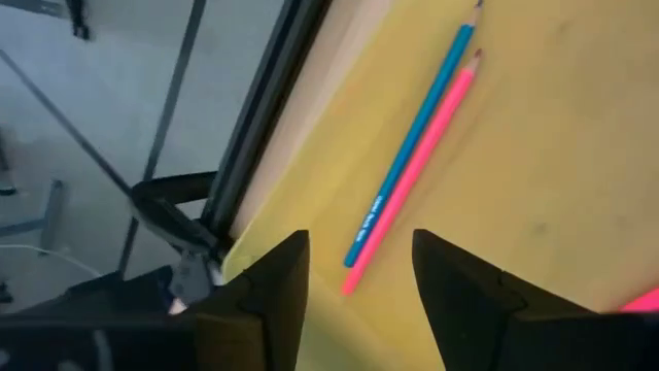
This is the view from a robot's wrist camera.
Based on the image, should the gripper go right or left to steer clear of the blue pencil seen at x=413, y=139?
=> Left
are my fingertips right of the pink pencil seen at x=418, y=169? (yes/no)
=> No
Will moving the gripper forward by 6.8 centimetres overshoot the pink pencil seen at x=418, y=169 at the fingertips? (yes/no)
=> No
If the goal is to widen the gap to the blue pencil seen at x=413, y=139, should the gripper travel up or down in the image?
=> Down
